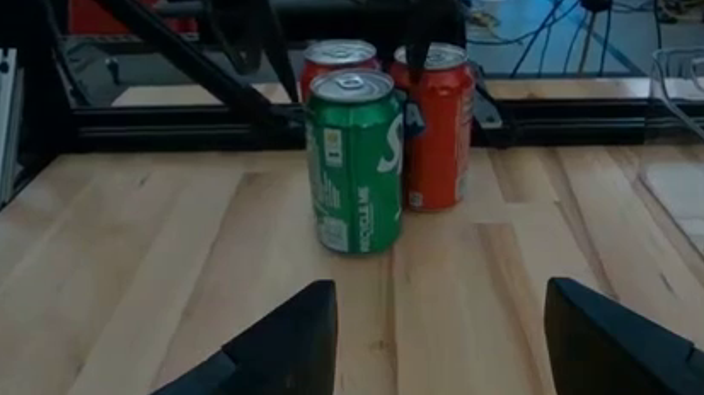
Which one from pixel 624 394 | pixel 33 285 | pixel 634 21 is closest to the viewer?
pixel 624 394

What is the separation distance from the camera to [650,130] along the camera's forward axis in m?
0.530

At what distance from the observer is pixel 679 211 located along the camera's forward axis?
432mm

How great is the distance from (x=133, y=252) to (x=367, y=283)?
0.180m

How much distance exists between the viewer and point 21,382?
0.321 metres

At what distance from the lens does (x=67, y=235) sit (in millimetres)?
445

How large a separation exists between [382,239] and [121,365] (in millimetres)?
184

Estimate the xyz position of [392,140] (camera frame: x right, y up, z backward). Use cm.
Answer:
(2.7, 3.7, -36.1)

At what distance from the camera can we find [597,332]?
3.08 inches

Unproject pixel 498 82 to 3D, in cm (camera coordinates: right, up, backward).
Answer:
(18.2, 14.2, -67.9)

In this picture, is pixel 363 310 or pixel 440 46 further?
pixel 440 46

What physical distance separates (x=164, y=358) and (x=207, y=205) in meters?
0.169

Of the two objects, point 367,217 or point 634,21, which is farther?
point 634,21

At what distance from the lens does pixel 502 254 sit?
0.397 m

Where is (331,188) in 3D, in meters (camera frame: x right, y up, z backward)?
(-0.013, 0.006, -0.371)

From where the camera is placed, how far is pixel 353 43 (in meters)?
0.438

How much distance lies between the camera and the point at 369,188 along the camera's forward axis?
367 millimetres

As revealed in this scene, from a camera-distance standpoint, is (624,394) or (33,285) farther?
(33,285)

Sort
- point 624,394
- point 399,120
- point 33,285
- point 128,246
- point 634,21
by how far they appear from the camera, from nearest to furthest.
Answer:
point 624,394 < point 399,120 < point 33,285 < point 128,246 < point 634,21

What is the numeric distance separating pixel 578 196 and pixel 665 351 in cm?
41.6

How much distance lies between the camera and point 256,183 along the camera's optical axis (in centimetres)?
50.3

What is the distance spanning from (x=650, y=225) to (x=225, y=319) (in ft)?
1.061

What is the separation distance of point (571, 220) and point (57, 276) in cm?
38.7
